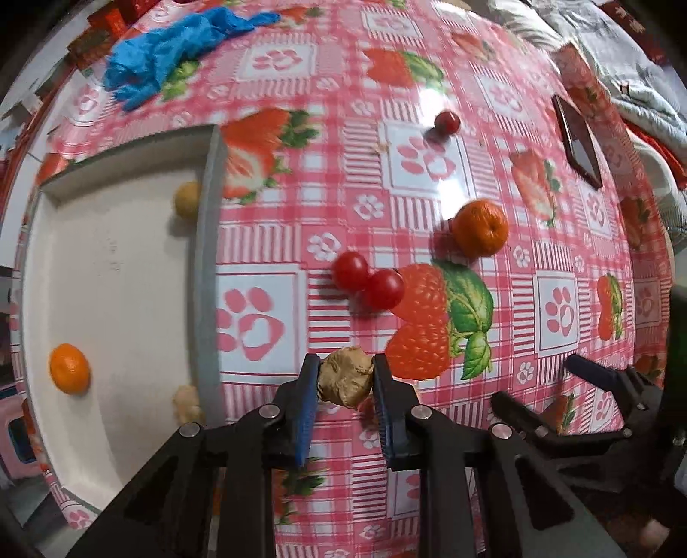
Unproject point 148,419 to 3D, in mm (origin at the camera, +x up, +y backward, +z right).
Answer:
(-89, -132, -139)

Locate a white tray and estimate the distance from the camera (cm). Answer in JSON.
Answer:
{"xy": [120, 266], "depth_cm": 13.8}

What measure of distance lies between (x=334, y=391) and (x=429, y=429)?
0.046 m

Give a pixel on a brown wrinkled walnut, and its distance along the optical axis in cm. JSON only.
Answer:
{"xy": [346, 383], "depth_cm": 10.4}

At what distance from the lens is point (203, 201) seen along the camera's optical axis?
0.122m

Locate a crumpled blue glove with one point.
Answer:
(172, 47)

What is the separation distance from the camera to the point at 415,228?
173 millimetres

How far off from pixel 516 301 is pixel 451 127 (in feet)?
0.484

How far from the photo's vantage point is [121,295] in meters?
0.137

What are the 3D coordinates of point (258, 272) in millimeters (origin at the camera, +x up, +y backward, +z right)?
(13, -157, -54)

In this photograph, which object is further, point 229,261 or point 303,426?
point 229,261

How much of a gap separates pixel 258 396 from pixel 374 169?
0.171 metres

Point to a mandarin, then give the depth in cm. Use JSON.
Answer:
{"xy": [480, 228], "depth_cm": 14.7}

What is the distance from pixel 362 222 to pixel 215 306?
10.6 cm

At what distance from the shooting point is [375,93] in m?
0.182

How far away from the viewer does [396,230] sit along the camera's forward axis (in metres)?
0.171

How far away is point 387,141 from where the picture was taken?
178 mm

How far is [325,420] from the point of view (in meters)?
0.153

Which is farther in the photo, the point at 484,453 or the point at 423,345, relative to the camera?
the point at 423,345

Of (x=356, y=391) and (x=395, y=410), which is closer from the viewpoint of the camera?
(x=395, y=410)

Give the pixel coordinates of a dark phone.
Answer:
[578, 142]

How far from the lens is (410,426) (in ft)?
0.246
